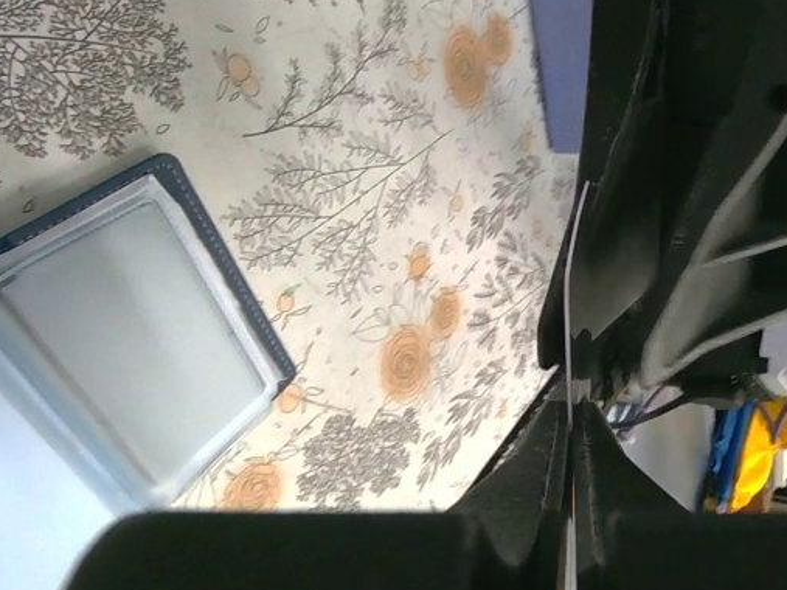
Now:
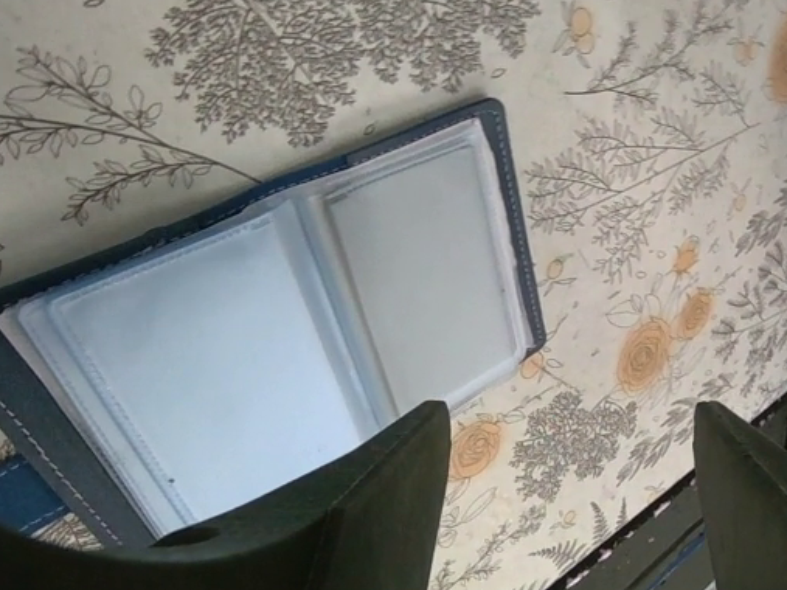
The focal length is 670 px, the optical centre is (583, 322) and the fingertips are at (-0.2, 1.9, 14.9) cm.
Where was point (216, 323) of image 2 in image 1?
out of view
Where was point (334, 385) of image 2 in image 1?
[65, 468]
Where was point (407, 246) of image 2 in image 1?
[108, 311]
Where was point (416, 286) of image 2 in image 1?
[131, 348]
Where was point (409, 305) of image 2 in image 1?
[128, 368]
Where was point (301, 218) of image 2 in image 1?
out of view
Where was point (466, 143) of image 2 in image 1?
[145, 201]
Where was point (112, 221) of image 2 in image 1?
out of view
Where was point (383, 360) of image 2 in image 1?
[117, 428]
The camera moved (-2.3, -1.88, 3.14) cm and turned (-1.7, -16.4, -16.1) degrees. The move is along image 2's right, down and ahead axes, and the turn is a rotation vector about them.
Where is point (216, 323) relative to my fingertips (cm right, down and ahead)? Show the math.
In image 1: out of view, so can't triangulate
Depth by eye ≈ 18.0 cm
Right of the camera = (x - centre x) × depth / focal length = (216 - 583) × 18.0 / 670 = -9.9 cm
Down from the camera = (y - centre y) × depth / focal length = (323 - 322) × 18.0 / 670 = 0.0 cm
From the fingertips = (right, down, depth) - fingertips = (-9.9, 0.0, 18.0) - (-0.2, 1.9, 14.9) = (-9.7, -1.9, 3.1) cm
Would the fingertips close on that exact spot? no
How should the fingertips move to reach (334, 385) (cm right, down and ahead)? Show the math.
In image 1: (65, 468)
Lens distortion: small
Without the rotation = (65, 468) rotated by (1.7, 16.4, 16.1) degrees = (308, 325)
Parallax in y = 325 - 385 = -60 px
Pixels from centre = 325 - 322 = 3 px
Depth = (focal length × move down - pixels from centre × move ahead) / parallax = (670 × (-1.88) - 3 × 3.14) / (-60) = (-1259.6 - 9.42) / (-60) = -1269.02 / (-60) = 21.2 cm
Right of the camera = (x - centre x) × depth / focal length = (334 - 583) × 21.2 / 670 = -7.9 cm
Down from the camera = (y - centre y) × depth / focal length = (385 - 322) × 21.2 / 670 = 2.0 cm
From the fingertips = (right, down, depth) - fingertips = (-7.9, 2.0, 21.2) - (-0.2, 1.9, 14.9) = (-7.7, 0.1, 6.3) cm
Would the fingertips close on that exact spot? no
